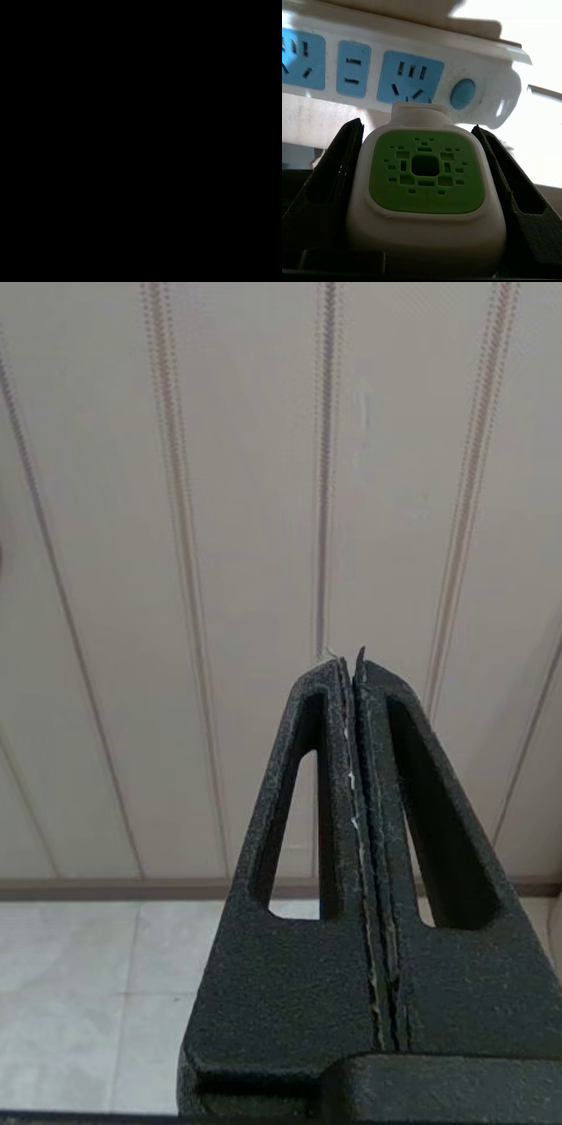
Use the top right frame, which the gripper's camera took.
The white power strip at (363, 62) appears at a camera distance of 16.3 cm.
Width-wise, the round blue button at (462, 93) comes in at 2.1 cm.
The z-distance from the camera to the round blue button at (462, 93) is 17.3 cm.
